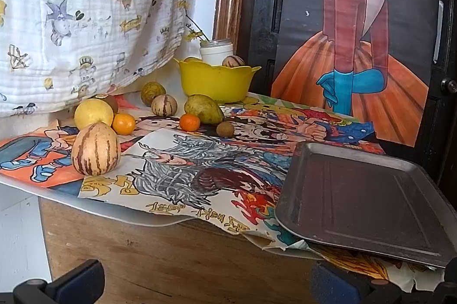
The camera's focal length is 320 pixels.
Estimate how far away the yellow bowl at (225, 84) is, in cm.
78.4
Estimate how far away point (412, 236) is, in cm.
26.3
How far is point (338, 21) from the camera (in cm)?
95.9
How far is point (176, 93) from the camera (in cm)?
82.2
